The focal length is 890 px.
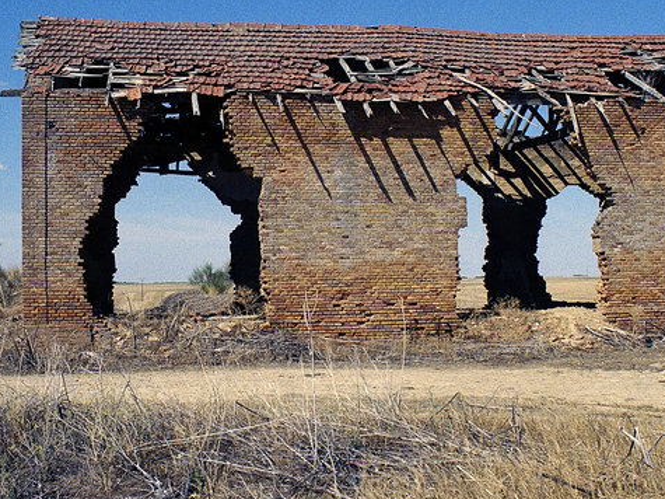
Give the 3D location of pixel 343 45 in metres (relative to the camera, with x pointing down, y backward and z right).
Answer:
(-3.47, -15.04, 0.19)

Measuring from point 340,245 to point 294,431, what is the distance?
26.5 ft

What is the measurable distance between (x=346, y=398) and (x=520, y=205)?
1449 cm

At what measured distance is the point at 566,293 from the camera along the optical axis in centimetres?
4514

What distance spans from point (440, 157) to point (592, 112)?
275 centimetres

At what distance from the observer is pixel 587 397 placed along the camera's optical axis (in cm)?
1003

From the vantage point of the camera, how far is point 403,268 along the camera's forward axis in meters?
14.5

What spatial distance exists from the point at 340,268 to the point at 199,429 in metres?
7.82

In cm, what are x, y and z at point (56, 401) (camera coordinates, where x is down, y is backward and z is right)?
(118, -714, -215)

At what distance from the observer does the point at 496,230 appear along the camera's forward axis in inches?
834

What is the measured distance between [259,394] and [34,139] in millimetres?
7408

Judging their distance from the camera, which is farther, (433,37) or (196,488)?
(433,37)

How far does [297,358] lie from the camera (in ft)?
45.5

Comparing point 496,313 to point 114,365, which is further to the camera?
point 496,313

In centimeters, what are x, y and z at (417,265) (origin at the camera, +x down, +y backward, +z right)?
(26, -1450, 139)

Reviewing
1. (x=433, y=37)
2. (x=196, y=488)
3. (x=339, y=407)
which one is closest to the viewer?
(x=196, y=488)

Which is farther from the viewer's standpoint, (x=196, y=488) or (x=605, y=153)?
(x=605, y=153)

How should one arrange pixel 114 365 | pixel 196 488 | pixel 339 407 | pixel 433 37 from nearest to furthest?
pixel 196 488
pixel 339 407
pixel 114 365
pixel 433 37

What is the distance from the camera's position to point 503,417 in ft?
23.4

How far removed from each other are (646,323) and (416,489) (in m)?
10.7

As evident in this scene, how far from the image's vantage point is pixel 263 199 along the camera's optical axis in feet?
46.7

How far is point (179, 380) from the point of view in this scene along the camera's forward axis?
1157cm

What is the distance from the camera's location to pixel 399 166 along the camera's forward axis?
14.5 metres
